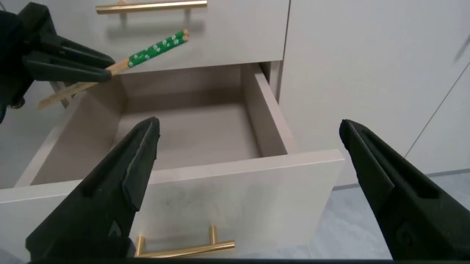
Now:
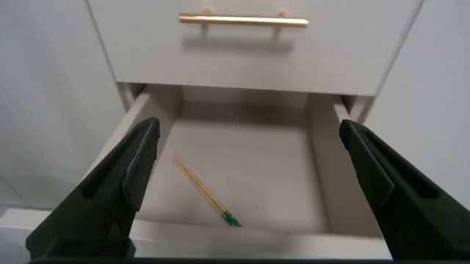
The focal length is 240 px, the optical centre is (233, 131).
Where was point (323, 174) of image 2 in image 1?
[259, 136]
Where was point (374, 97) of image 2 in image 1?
[282, 61]
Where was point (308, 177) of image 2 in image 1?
[248, 142]
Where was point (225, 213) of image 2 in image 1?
hidden
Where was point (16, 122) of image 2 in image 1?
out of view
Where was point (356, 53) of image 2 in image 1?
[258, 24]
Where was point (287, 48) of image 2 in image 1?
[200, 26]
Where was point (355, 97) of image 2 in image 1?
[270, 63]
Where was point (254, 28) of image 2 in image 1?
[167, 13]
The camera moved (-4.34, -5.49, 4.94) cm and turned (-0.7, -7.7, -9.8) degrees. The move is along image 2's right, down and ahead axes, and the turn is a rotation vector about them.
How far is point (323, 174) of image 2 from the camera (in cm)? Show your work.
Match in image 1: (259, 136)
Lens distortion: small
With the camera's turn undone = (259, 136) rotated by (0.7, 7.7, 9.8) degrees = (291, 140)
Parallax in y = 140 - 174 = -34 px
Pixels from centre = 140 - 131 = 9 px
Depth = (focal length * move down - pixels from centre * move ahead) / parallax = (240 * (-5.49) - 9 * 4.94) / (-34) = (-1317.6 - 44.46) / (-34) = -1362.06 / (-34) = 40.1 cm
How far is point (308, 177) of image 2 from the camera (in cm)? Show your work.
Match in image 1: (248, 142)
Lens distortion: small
With the camera's turn undone = (248, 142) rotated by (0.7, 7.7, 9.8) degrees = (279, 144)
Parallax in y = 144 - 177 = -33 px
Pixels from centre = 144 - 131 = 13 px
Depth = (focal length * move down - pixels from centre * move ahead) / parallax = (240 * (-5.49) - 13 * 4.94) / (-33) = (-1317.6 - 64.22) / (-33) = -1381.82 / (-33) = 41.9 cm
